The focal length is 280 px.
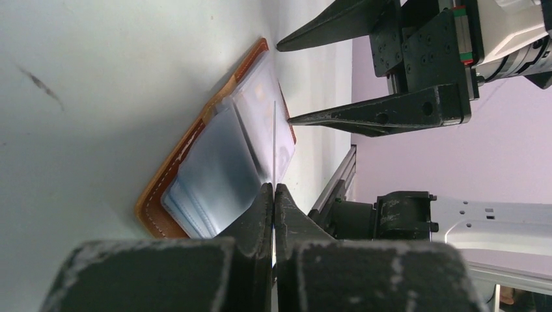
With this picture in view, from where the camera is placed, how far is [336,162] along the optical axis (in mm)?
512

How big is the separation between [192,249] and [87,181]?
0.084 metres

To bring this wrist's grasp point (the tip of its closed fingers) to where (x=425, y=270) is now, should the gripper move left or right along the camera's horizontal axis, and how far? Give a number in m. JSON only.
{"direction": "right", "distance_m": 0.018}

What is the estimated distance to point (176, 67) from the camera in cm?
13.1

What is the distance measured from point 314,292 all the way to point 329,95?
420 millimetres

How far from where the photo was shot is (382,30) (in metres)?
0.212

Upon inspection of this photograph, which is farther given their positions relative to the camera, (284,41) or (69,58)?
(284,41)

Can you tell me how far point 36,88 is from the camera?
81 millimetres

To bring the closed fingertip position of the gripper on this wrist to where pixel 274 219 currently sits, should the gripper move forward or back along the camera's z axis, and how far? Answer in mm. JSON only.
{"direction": "back", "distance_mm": 51}

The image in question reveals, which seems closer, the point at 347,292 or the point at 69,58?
the point at 347,292

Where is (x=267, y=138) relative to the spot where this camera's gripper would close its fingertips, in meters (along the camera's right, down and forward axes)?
(-0.005, -0.031, 0.055)

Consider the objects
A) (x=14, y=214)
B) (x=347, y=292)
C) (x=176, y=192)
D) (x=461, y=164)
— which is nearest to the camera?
(x=347, y=292)

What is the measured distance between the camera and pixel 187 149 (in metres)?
0.133

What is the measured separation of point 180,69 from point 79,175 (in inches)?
2.60

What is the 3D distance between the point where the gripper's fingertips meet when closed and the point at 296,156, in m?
0.154

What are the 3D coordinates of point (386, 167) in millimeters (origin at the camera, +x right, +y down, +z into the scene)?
(279, 26, 712)

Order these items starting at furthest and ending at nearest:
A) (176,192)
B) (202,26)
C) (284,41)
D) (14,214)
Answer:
1. (284,41)
2. (202,26)
3. (176,192)
4. (14,214)

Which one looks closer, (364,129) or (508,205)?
(364,129)

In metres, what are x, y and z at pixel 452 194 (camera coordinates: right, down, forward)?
(0.421, 0.091, 0.669)

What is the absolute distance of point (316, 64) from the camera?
0.353m

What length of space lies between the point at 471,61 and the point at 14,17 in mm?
184

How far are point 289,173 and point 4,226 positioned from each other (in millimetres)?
223

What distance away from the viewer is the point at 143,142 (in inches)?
4.59

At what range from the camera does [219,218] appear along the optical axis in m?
0.156

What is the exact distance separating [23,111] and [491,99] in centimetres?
73.7

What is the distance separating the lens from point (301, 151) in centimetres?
31.6

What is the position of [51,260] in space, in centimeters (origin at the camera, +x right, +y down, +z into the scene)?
(-7.1, 3.3, 8.7)
